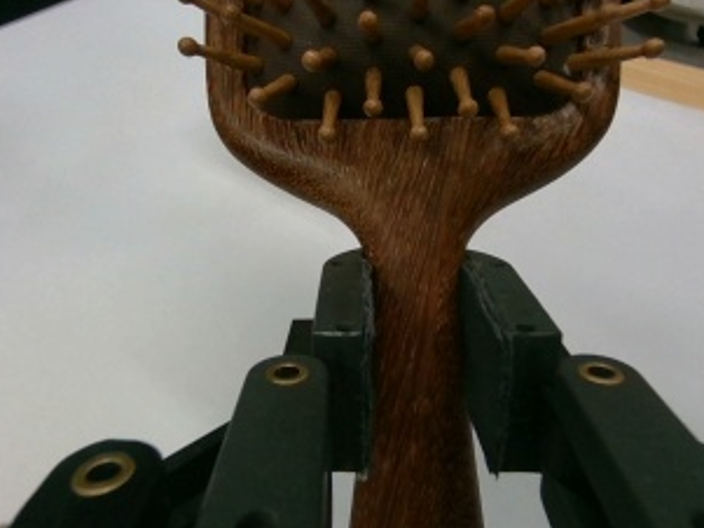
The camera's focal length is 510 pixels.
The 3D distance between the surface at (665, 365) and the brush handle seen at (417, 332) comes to 16.8 cm.
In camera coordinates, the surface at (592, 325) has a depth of 21.9 cm.
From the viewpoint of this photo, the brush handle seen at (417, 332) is 8.7 cm away.
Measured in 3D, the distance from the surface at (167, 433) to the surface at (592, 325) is 18.4 cm.
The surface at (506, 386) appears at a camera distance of 7.2 cm.
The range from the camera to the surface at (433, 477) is 8.2 cm.
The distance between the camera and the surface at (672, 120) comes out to 31.2 cm.
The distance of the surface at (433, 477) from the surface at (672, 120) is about 32.4 cm.
